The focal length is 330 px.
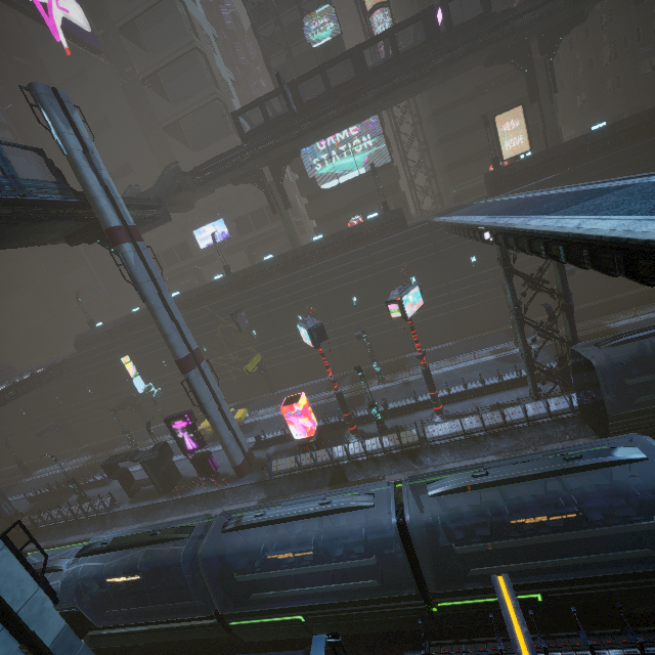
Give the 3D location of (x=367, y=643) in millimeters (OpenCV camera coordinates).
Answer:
(1569, 12254, 12711)

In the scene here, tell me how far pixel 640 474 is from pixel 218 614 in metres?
16.7

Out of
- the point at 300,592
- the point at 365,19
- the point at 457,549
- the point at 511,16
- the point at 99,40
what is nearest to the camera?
the point at 457,549

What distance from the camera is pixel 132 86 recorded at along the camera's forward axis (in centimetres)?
4375

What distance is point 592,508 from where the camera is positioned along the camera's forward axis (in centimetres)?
1012

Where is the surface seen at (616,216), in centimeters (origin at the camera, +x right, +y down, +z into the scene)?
(684, -263, 775)

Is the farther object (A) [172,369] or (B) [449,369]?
(A) [172,369]

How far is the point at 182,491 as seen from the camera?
84.8 ft

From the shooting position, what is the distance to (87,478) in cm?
3188

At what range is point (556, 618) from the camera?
10.9 m

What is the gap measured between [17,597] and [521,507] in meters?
17.3

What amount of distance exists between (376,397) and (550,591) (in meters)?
18.5

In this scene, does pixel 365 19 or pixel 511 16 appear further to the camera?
pixel 365 19

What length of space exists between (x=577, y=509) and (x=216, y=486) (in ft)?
74.7

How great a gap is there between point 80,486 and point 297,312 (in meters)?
25.9

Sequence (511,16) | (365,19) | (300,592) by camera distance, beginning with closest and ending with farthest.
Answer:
(300,592)
(511,16)
(365,19)

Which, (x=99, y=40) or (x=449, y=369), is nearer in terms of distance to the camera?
(x=449, y=369)

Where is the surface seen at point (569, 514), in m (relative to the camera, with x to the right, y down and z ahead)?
(6.99, 5.39, 9.45)

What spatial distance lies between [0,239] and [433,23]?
33.3 m

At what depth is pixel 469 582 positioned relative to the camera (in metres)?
11.4

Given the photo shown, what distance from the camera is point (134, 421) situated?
4278cm

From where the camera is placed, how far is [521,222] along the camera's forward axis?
38.3 ft

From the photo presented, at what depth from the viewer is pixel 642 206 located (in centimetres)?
776
